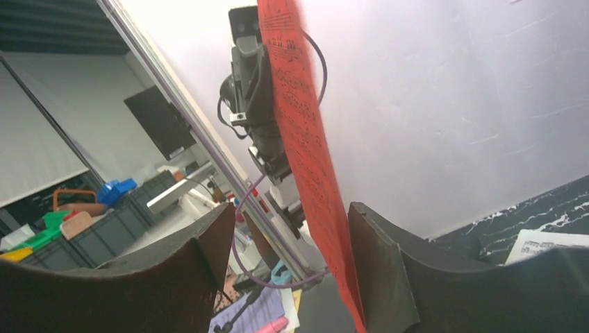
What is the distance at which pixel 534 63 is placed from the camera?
0.604m

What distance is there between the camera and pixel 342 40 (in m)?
0.655

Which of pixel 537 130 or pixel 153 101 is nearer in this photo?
pixel 537 130

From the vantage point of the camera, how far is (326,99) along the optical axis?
2.317 feet

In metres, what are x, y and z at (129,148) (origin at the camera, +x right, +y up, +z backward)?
(-1.933, 0.243, -3.496)

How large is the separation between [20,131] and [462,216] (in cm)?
355.6

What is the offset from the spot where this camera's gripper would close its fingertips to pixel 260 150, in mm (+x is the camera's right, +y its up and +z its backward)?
(-40, 44, -260)

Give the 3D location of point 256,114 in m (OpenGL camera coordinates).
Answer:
(-0.036, 0.051, -0.279)

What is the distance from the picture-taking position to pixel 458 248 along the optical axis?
635 mm

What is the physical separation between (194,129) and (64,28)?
361.4 centimetres

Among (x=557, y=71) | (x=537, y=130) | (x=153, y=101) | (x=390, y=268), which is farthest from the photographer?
(x=153, y=101)

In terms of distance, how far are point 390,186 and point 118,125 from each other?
3657mm

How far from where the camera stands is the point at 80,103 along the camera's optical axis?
328.2 cm

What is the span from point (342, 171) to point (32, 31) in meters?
3.746

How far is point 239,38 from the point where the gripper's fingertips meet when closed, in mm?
241

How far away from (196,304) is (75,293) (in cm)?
5.0

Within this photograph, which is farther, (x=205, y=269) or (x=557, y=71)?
(x=557, y=71)

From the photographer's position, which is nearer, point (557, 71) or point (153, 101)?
point (557, 71)

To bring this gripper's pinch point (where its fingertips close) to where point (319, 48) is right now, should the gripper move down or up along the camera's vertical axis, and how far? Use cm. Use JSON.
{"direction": "up", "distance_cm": 29.0}

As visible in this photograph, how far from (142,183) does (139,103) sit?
8.406ft

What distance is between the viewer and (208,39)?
664 millimetres

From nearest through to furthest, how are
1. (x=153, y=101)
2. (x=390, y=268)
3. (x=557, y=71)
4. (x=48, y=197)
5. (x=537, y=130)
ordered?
(x=390, y=268) → (x=557, y=71) → (x=537, y=130) → (x=153, y=101) → (x=48, y=197)

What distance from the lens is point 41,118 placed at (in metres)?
2.900

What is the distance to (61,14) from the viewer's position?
303.5 centimetres

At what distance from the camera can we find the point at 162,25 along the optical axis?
26.41 inches

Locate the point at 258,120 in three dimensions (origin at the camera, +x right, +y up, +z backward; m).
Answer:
(-0.035, 0.047, -0.286)

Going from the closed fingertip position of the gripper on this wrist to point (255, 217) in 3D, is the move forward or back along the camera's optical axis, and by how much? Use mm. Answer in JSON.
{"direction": "forward", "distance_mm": 588}
